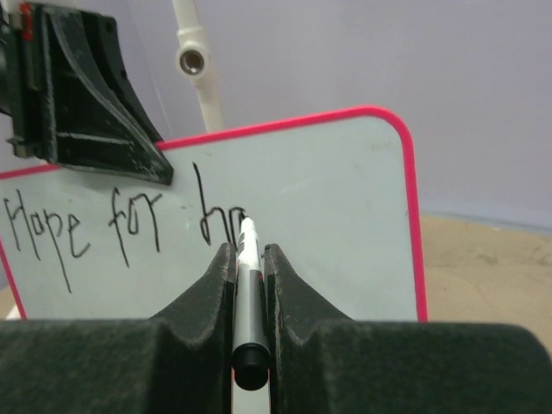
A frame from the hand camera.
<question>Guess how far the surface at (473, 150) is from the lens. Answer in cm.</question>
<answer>55.0 centimeters</answer>
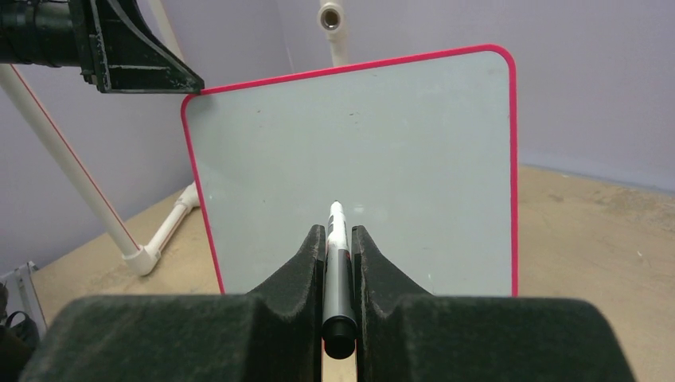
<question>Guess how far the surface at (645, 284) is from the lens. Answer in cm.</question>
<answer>38.8 centimeters</answer>
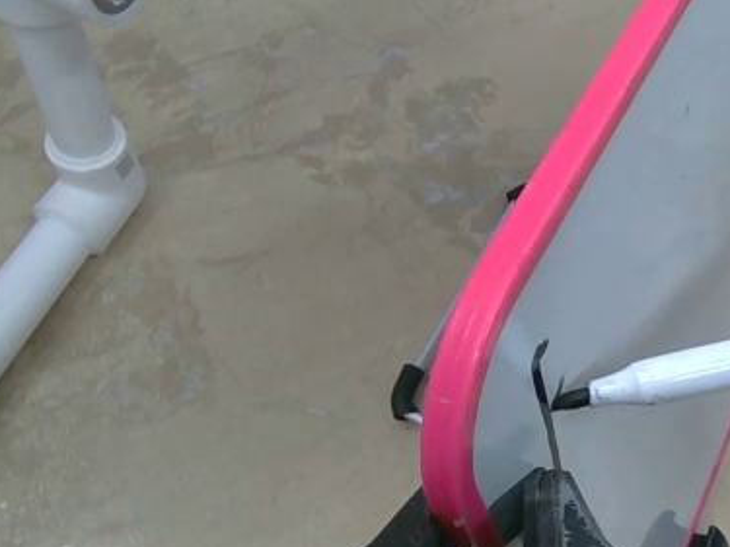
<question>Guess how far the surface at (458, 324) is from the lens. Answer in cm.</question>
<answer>10.9 centimeters</answer>
